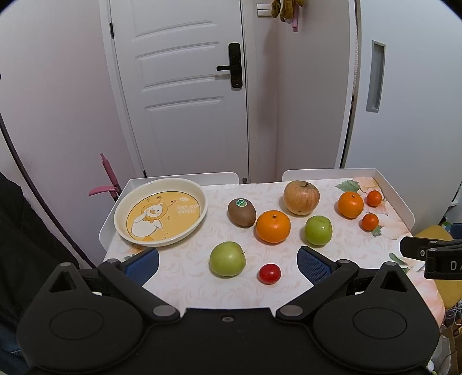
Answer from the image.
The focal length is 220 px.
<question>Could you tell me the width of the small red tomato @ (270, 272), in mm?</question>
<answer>Something like 34 millimetres.</answer>
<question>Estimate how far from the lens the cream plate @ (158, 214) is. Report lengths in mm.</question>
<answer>Roughly 445 millimetres from the viewpoint.</answer>
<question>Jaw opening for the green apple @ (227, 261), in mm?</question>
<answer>It measures about 54 millimetres.</answer>
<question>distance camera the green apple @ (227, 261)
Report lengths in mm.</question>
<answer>I'd say 308 millimetres.</answer>
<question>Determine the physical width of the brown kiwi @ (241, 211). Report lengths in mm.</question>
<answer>53 millimetres wide.</answer>
